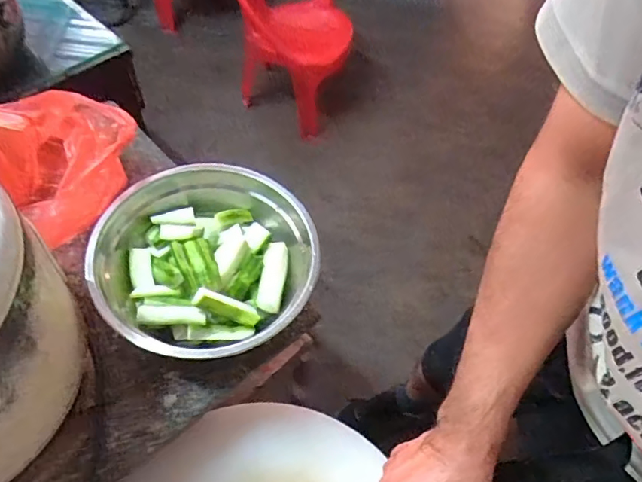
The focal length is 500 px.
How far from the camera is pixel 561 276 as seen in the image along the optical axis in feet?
1.212

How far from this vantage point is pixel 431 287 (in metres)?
1.578

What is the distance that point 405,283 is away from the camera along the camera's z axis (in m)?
1.593

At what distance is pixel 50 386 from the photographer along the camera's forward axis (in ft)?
1.341

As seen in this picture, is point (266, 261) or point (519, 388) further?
point (266, 261)

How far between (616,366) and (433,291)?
49.68 inches

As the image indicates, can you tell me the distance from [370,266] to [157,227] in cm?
112.7

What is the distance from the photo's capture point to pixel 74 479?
45.0 centimetres

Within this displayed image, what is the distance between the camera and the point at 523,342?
381 mm

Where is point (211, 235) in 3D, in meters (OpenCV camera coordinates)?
(-0.124, -0.006, 0.559)

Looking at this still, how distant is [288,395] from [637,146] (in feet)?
3.820

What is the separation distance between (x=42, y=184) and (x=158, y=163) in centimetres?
14.6

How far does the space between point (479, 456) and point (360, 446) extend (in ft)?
0.659

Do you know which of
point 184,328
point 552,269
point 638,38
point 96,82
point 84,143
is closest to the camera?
point 638,38

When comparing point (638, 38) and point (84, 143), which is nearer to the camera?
point (638, 38)

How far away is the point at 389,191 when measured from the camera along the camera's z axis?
178.4cm

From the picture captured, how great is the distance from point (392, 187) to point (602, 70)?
1.507 metres

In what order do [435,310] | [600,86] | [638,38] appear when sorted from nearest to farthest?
[638,38] < [600,86] < [435,310]

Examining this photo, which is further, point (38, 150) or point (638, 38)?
point (38, 150)

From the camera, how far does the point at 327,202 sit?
6.178 ft

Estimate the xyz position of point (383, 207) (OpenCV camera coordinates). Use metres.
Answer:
(0.218, -0.116, 1.760)

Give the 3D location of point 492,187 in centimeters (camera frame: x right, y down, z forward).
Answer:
(61.4, -18.9, 180.9)

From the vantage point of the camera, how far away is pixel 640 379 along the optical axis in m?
0.308
